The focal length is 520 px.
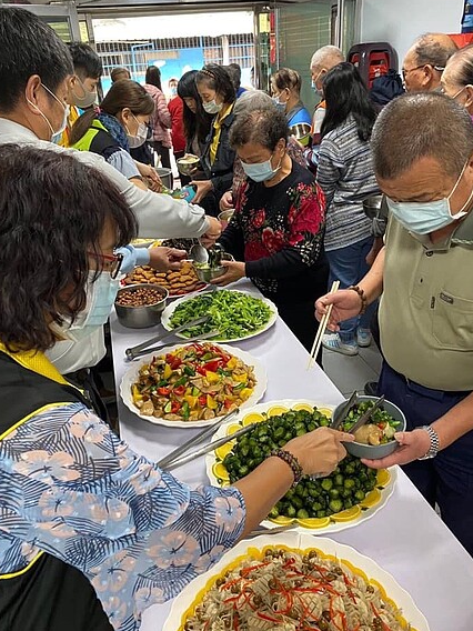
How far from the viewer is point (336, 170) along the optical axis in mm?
3348

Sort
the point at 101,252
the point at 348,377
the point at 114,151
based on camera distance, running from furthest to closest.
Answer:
the point at 348,377 → the point at 114,151 → the point at 101,252

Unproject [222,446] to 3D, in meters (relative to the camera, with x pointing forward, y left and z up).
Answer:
(1.41, 0.04, -0.36)

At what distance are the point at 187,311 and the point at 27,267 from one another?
4.56 ft

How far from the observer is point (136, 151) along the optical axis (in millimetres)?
5648

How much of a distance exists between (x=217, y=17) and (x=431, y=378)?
24.5ft

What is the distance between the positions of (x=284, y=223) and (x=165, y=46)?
6627mm

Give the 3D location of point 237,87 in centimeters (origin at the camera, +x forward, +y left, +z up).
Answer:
(456, 0, 202)

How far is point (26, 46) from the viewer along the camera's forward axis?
150 centimetres

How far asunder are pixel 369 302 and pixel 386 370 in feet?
0.90

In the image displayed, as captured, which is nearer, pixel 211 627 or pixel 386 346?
pixel 211 627

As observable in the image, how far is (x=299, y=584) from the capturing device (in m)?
1.06

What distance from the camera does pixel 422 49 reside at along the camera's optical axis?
121 inches

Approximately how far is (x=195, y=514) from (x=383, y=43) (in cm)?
535

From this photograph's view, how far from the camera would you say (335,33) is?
5.85 m

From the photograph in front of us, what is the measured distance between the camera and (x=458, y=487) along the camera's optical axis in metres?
1.55

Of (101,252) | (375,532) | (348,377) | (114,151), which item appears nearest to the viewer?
(101,252)

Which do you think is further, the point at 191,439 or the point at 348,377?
the point at 348,377

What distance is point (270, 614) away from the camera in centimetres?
102

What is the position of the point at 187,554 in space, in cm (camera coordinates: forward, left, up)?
(85, 8, -39)

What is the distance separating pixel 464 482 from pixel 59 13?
6.75m

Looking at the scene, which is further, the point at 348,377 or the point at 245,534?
the point at 348,377

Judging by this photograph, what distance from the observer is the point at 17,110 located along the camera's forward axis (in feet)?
5.20
